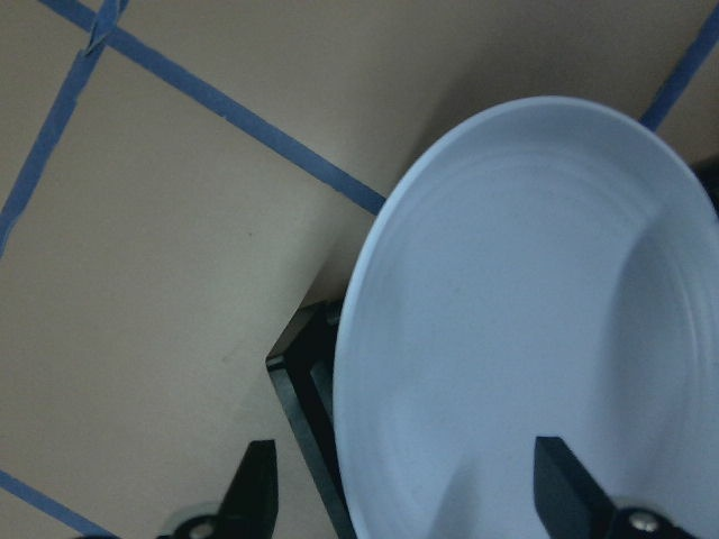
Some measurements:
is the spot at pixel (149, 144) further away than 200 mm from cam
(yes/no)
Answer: Yes
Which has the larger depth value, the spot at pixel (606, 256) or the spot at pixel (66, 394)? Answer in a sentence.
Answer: The spot at pixel (66, 394) lies farther out.
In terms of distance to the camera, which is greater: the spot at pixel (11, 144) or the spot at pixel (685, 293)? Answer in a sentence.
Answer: That's the spot at pixel (11, 144).
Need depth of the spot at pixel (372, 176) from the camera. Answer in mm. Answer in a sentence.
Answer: I'd say 246 mm.
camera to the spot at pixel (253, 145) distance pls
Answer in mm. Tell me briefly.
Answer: Estimated at 246 mm.
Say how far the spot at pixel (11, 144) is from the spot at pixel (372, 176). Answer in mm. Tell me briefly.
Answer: Around 173 mm.
